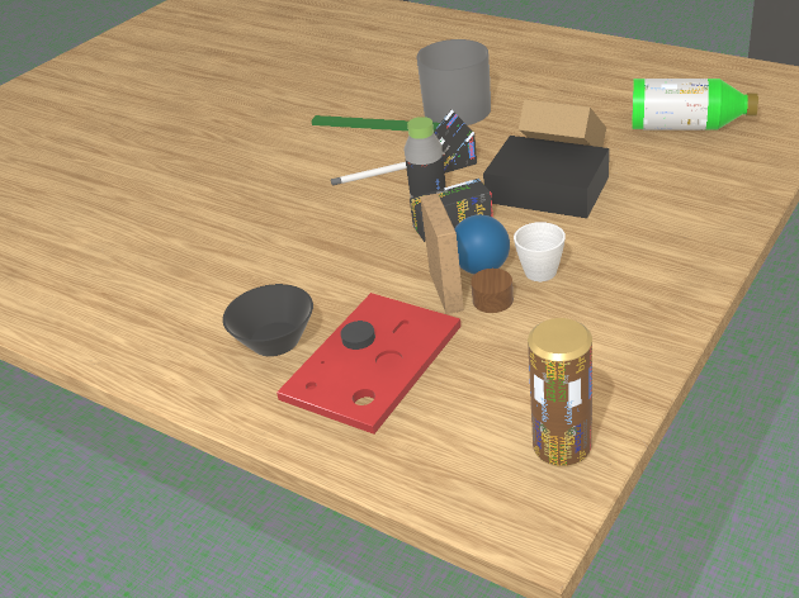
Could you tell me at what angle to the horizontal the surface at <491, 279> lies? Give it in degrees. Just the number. 0
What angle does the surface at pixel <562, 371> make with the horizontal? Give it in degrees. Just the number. 90
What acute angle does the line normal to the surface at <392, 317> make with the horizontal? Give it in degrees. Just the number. 89
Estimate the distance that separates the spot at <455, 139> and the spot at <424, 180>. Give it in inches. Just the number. 4.8
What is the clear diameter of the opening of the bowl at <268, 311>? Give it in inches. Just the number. 3.5
